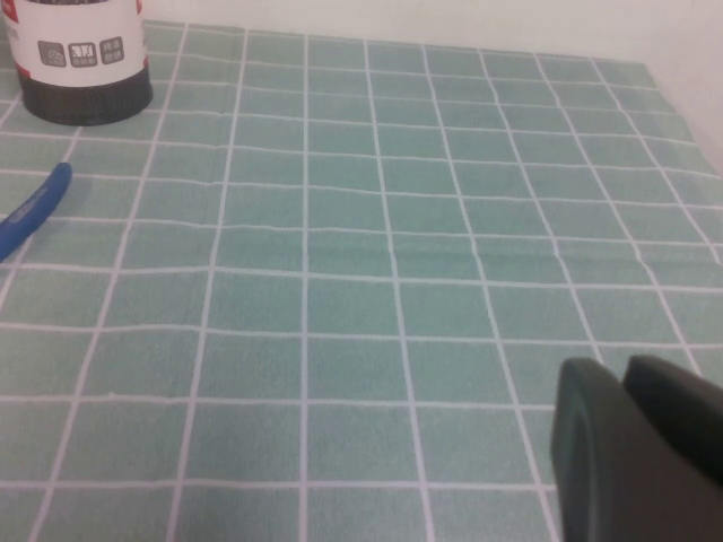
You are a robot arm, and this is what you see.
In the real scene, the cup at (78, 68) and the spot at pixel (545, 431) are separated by 0.32 m, point to point.
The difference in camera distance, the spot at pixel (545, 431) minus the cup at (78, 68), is -0.11 m.
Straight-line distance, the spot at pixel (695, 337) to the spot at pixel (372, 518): 0.20 m.
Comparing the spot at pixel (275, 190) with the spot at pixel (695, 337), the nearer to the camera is the spot at pixel (695, 337).
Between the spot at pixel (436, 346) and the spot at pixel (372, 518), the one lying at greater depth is the spot at pixel (436, 346).
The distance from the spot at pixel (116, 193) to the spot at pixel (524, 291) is 0.23 m.
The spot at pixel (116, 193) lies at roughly 0.38 m from the camera.
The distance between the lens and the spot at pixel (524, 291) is 0.35 m.
